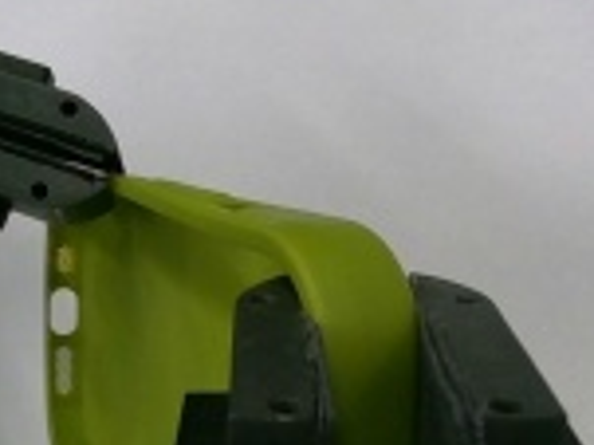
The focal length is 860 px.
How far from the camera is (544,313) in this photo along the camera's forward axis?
0.242 metres

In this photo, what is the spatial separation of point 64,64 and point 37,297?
13.5cm

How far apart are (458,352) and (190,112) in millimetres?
281

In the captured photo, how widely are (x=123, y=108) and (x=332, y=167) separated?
112 millimetres

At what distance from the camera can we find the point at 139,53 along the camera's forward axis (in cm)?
39.1

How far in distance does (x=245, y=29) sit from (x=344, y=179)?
0.347 ft

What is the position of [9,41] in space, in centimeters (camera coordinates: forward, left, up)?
(43.9, 14.6, 9.1)

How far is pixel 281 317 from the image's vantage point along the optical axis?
93mm

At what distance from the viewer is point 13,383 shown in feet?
0.982

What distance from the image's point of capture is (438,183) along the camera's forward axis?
284mm

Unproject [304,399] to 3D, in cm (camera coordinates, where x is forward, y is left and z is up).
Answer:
(7.7, -0.1, -1.6)

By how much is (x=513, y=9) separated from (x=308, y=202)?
10.4 cm

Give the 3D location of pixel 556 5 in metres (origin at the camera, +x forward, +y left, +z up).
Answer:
(0.313, -0.092, 0.076)

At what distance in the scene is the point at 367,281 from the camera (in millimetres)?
91

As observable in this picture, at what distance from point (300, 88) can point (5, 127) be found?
194mm

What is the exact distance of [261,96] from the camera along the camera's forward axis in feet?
1.121

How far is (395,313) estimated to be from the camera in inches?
3.56

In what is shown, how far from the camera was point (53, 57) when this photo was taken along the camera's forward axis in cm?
41.6
